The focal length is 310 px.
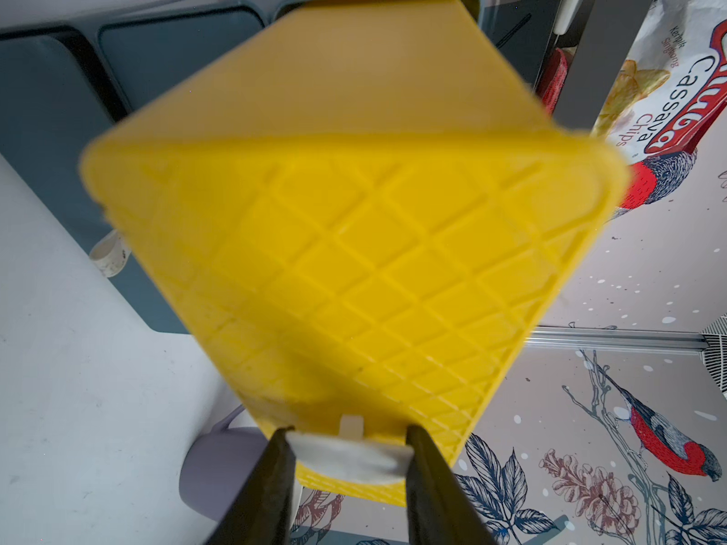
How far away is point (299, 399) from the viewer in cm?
8.2

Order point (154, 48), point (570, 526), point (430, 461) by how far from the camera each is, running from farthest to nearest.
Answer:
point (570, 526), point (154, 48), point (430, 461)

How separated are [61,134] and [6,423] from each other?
0.471ft

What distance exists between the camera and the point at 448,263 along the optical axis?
0.046m

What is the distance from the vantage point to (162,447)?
265 mm

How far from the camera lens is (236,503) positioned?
0.066m

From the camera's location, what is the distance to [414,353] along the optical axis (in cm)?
6.2

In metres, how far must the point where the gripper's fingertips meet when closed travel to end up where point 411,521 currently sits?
0.026

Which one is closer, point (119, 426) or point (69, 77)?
point (69, 77)

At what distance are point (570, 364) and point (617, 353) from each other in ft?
0.406

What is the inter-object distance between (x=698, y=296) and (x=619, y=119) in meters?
0.630

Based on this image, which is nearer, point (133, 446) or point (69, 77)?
point (69, 77)

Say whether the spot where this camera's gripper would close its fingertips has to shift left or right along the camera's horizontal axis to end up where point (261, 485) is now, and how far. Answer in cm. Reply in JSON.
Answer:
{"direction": "left", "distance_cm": 2.0}

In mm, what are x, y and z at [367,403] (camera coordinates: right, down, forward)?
(1, 32, 80)

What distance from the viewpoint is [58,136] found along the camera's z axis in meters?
0.134

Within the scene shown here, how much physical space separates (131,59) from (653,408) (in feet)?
3.346

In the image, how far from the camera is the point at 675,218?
56.8 cm

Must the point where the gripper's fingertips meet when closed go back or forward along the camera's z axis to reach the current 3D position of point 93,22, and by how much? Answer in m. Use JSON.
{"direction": "forward", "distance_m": 0.018}

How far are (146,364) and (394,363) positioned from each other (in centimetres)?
26.3

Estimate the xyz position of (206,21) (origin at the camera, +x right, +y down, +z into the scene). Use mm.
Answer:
(-58, -87, 109)

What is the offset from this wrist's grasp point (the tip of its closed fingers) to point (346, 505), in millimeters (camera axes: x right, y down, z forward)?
(-34, 408, 553)

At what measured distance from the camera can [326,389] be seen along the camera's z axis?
0.076m

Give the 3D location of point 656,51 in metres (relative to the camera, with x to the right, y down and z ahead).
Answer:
(0.268, -0.190, 0.287)

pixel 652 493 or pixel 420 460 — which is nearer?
pixel 420 460

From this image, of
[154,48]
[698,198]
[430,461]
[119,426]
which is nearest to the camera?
[430,461]

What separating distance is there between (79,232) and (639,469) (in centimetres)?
95.9

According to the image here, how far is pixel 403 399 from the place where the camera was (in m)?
0.077
